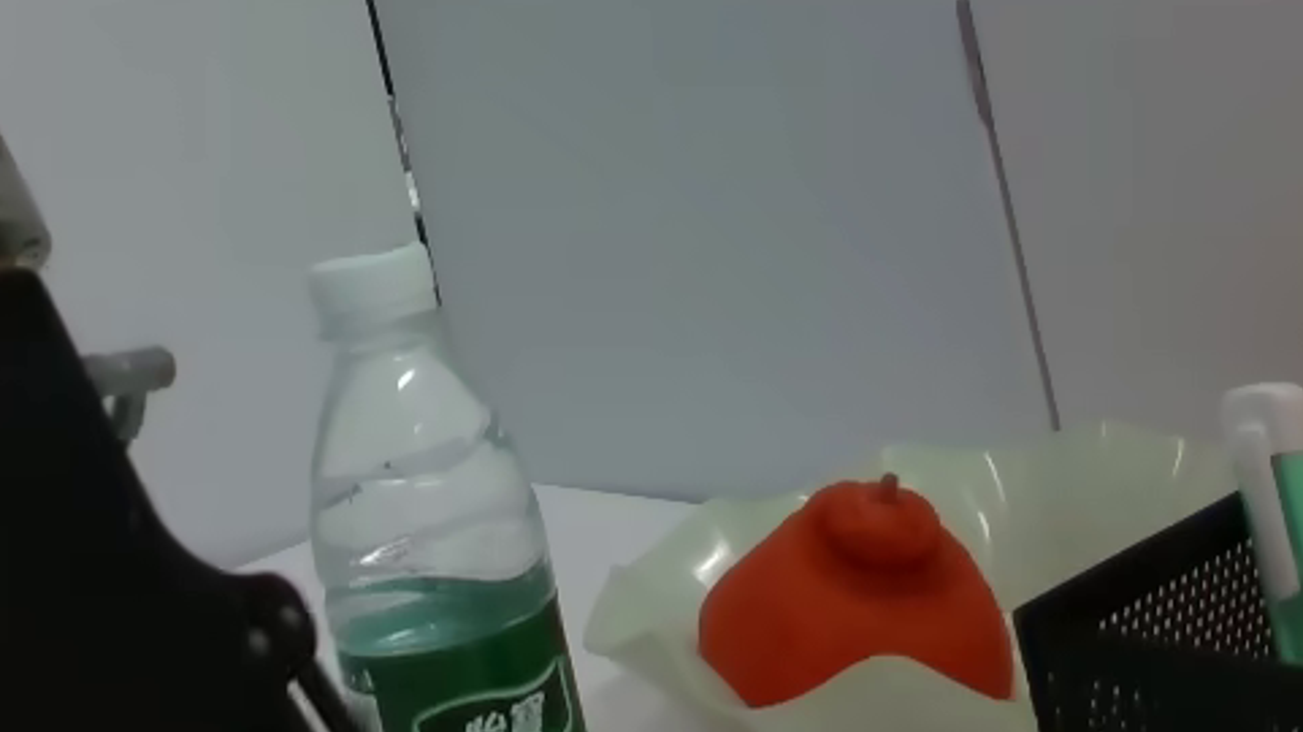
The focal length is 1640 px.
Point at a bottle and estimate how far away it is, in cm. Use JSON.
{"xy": [423, 586], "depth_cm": 40.8}
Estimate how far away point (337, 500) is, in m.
0.420
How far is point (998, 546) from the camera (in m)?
0.557
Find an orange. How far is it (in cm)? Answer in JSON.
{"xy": [873, 597], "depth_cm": 46.8}
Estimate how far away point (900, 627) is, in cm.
46.1
